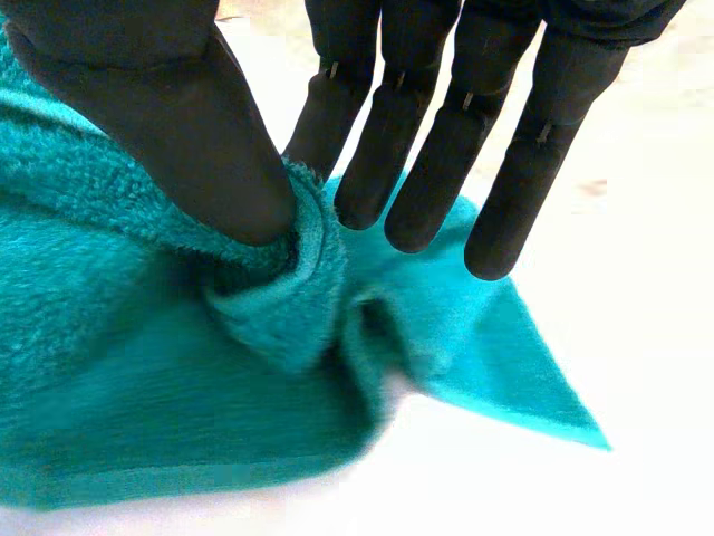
Could you figure out which of the point at (393, 74) and the point at (666, 229) is farther away?
The point at (666, 229)
The point at (580, 162): less than 40 centimetres from camera? Answer yes or no.
No
What depth does the camera see the point at (414, 85) at?
12.9 centimetres
The point at (402, 91) is how far from the camera?
12.9 centimetres
